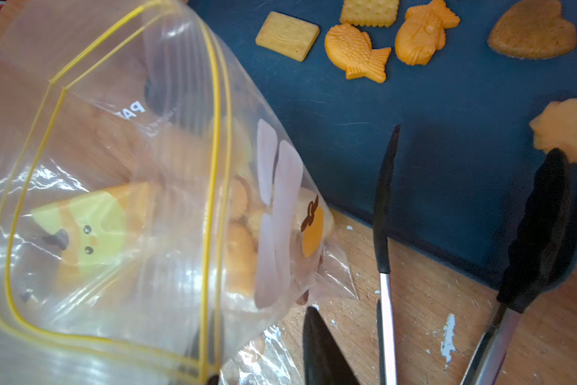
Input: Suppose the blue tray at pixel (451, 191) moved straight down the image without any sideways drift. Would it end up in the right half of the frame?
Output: Yes
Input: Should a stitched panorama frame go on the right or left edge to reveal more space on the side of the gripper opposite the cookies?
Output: Left
